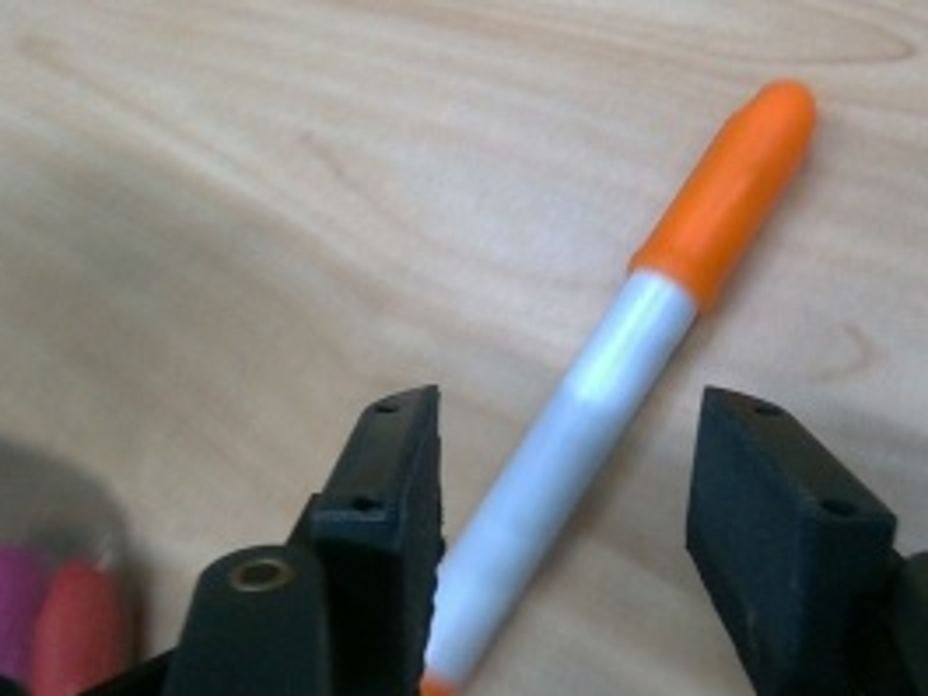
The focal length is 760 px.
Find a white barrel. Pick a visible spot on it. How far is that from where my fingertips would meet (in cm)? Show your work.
Where the fingertips would meet: pixel (552, 463), depth ≈ 11.2 cm
White barrel: pixel (625, 372), depth ≈ 13.5 cm
Forward = object depth − fingertip depth = 13.5 − 11.2 = 2.3 cm
Right of the fingertips ≈ 1.5 cm
Down from the fingertips ≈ -1.5 cm
Straight-line distance = √(forward² + right² + down²) = √(2.3² + 1.5² + (-1.5)²) = 3.1 cm
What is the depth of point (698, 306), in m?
0.138
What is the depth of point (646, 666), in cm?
13.4
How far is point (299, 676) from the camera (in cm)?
5.8
